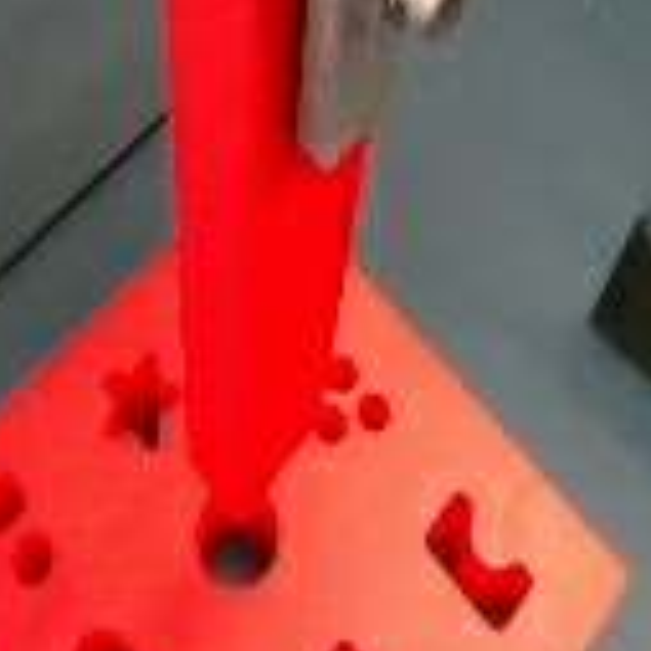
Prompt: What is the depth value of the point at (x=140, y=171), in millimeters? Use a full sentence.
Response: The point at (x=140, y=171) sits 475mm from the camera.

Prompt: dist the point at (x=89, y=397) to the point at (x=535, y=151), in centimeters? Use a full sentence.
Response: The real-world distance between the point at (x=89, y=397) and the point at (x=535, y=151) is approximately 29.2cm.

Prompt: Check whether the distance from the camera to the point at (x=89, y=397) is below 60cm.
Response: Yes

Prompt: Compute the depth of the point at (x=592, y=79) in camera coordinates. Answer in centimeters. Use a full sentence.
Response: The camera sees the point at (x=592, y=79) at a depth of 52.6cm.

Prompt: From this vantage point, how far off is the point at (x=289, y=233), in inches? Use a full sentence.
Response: Seen from the camera, the point at (x=289, y=233) lies at a depth of 6.7in.

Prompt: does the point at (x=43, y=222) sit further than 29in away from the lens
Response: No

